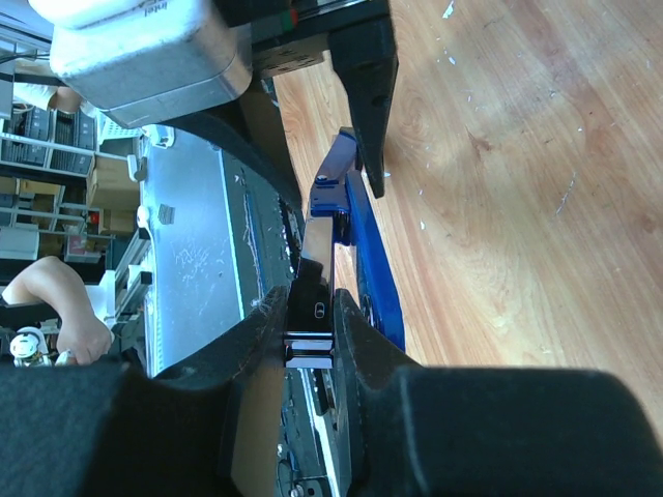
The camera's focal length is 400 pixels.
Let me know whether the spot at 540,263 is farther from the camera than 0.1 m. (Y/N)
Y
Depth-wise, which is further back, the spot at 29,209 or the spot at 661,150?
the spot at 29,209
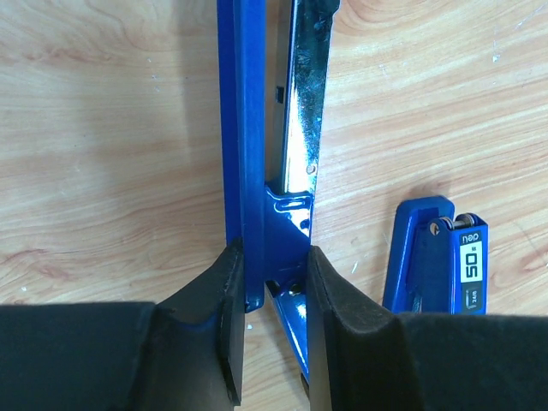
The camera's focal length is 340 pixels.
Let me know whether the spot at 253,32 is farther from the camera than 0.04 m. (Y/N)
Y
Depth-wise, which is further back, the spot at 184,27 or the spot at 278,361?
the spot at 278,361
